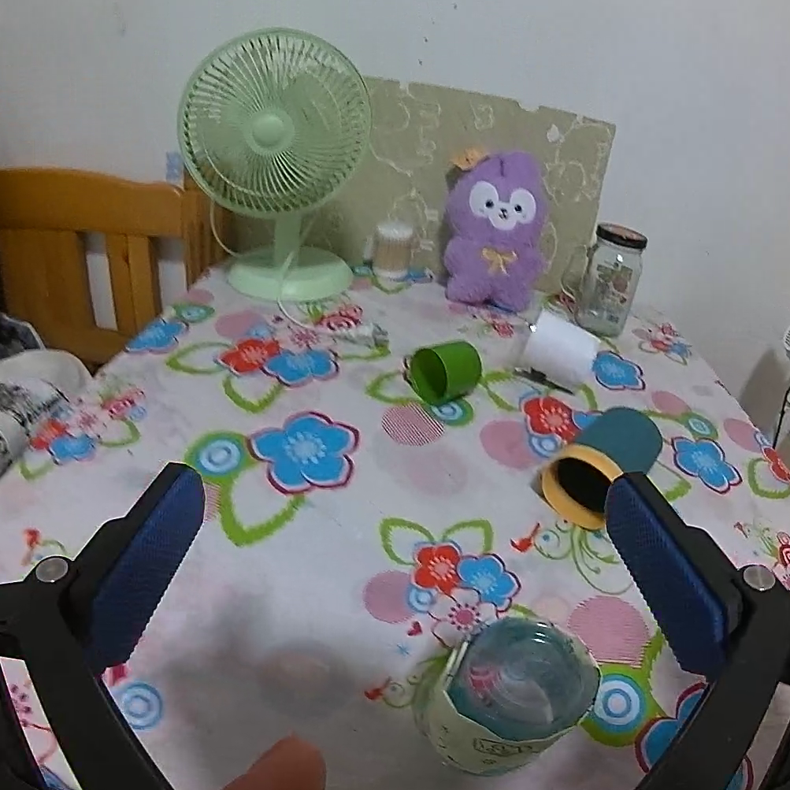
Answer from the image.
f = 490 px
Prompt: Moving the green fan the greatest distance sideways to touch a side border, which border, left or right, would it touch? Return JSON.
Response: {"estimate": "right"}

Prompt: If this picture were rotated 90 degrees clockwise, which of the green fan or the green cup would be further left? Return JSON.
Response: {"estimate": "the green cup"}

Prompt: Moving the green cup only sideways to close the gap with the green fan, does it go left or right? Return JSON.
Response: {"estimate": "left"}

